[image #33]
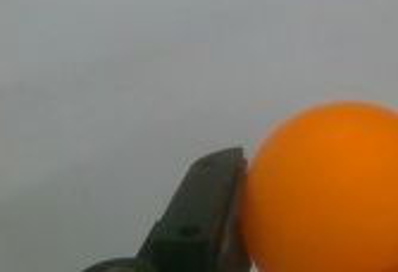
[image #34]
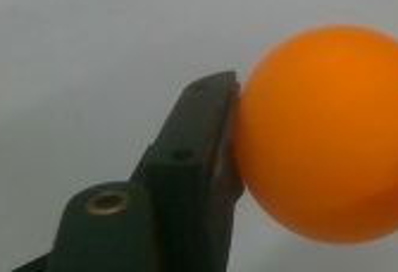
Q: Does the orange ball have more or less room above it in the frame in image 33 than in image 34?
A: more
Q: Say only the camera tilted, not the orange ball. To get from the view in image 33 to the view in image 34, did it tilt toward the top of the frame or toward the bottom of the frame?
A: toward the bottom of the frame
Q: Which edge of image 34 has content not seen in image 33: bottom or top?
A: bottom
